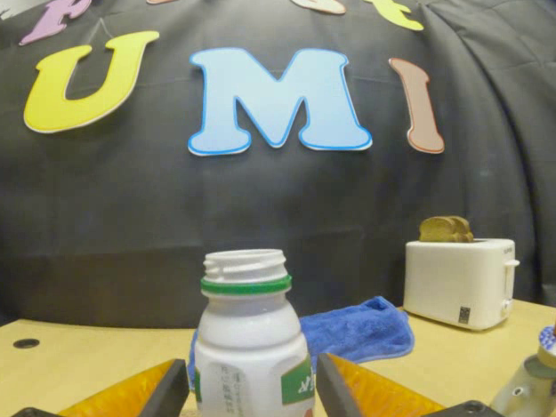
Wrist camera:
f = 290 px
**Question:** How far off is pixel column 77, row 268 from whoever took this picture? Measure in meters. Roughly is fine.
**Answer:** around 0.44 m

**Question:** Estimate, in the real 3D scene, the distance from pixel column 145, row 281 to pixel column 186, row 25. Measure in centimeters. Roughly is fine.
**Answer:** around 69 cm

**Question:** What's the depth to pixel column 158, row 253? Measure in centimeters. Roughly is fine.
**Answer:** around 47 cm

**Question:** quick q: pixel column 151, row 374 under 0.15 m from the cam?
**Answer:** yes

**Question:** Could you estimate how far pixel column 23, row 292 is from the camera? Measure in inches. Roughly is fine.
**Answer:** around 16 in

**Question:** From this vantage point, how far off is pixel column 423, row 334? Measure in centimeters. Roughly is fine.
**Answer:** around 41 cm

